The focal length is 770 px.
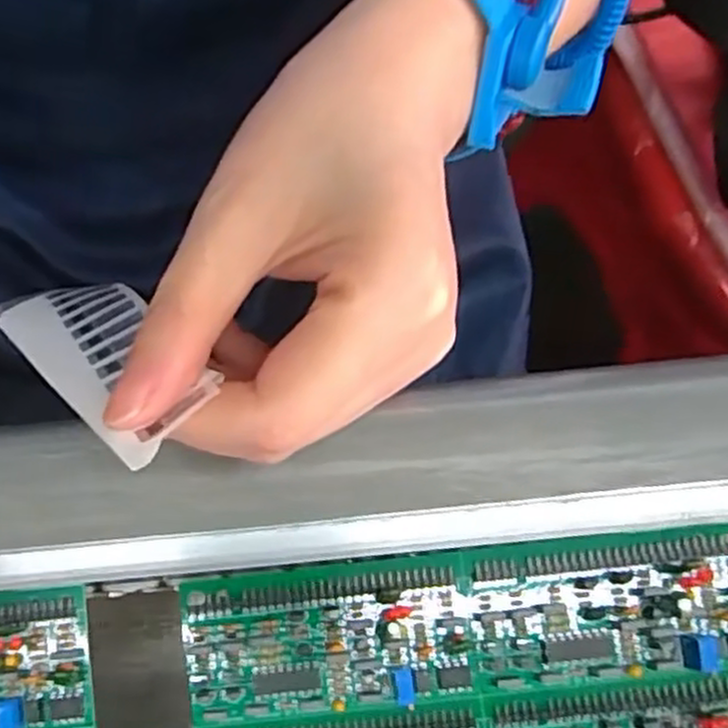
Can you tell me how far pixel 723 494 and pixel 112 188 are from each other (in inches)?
11.53

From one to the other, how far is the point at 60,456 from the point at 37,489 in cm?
1.1

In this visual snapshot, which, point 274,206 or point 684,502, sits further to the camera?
point 684,502

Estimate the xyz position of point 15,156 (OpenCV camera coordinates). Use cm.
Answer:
(-16.0, -9.1, 36.1)

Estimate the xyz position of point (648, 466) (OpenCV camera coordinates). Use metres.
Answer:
(0.078, 0.031, 0.223)

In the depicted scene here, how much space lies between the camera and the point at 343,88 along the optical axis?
0.616ft

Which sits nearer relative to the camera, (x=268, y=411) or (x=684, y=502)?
(x=268, y=411)

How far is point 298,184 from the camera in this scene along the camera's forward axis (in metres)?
0.176

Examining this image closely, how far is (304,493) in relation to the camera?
21.6 cm

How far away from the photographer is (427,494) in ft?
0.724

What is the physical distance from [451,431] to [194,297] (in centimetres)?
8.9

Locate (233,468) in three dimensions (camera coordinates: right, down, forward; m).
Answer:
(-0.038, 0.031, 0.216)

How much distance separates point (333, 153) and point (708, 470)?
135 mm

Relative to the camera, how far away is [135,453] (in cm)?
16.3

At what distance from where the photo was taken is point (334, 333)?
159mm

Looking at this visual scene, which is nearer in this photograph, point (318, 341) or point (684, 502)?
point (318, 341)

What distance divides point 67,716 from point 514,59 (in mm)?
219

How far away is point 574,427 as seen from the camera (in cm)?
22.8

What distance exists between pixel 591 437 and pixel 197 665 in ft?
0.428

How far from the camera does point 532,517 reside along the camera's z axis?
226 mm

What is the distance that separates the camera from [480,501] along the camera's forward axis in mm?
221
